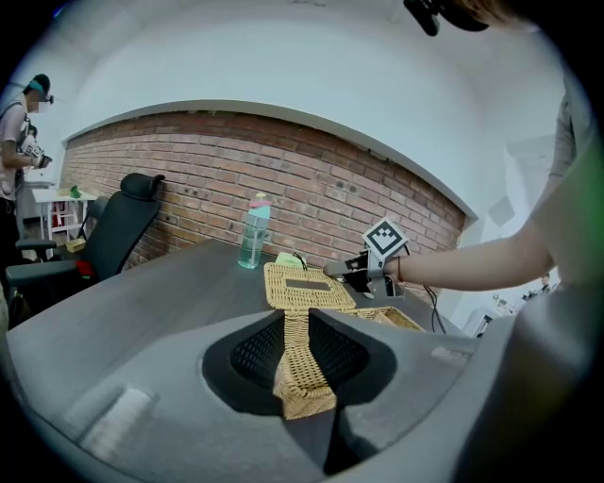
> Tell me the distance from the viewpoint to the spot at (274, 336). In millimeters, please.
The spot at (274, 336) sits about 93 millimeters away.
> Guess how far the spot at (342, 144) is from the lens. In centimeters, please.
The depth is 65.0 centimeters.
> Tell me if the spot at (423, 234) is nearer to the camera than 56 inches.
Yes.
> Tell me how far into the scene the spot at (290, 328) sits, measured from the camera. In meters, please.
0.215 meters from the camera.
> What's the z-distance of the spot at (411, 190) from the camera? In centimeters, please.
Looks like 71.3 centimeters.
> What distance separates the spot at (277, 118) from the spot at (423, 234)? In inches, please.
About 43.4 inches, straight-line.
